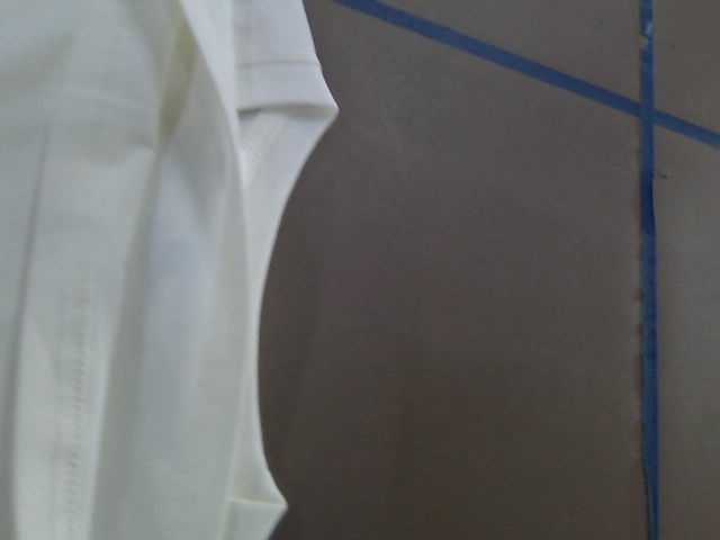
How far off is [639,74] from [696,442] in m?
0.21

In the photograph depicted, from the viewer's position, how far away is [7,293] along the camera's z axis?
0.18 metres

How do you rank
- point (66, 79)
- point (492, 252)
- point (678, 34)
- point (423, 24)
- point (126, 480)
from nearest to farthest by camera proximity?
point (126, 480) → point (66, 79) → point (492, 252) → point (423, 24) → point (678, 34)

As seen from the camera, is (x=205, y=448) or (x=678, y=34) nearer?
(x=205, y=448)

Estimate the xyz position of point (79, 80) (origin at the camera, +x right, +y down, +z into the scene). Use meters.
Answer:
(-0.112, -0.075, 0.206)

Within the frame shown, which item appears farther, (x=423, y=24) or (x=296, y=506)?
(x=423, y=24)

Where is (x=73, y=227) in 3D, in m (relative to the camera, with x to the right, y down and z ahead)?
(-0.106, -0.015, 0.192)

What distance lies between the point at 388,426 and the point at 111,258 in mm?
127

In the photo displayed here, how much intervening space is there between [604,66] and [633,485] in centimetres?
22.9

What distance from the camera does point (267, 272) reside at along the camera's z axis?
0.705 feet

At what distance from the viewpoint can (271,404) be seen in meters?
0.20

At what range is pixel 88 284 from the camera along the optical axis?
0.19 meters

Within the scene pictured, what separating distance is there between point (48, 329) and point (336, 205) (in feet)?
0.40

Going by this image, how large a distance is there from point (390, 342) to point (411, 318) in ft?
0.05

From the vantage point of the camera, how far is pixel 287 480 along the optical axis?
0.651 feet

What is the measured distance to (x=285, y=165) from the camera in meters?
0.23

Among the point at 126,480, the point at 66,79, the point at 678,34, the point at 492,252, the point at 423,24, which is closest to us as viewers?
the point at 126,480

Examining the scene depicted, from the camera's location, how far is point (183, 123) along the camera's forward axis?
21.4cm

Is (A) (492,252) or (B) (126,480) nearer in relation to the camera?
(B) (126,480)

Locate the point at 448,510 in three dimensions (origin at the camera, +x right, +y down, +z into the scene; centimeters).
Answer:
(3.6, 9.9, 21.4)

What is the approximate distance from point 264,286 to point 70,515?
103 millimetres

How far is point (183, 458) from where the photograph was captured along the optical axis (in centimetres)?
18.3

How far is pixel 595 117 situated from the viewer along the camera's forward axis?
0.960ft
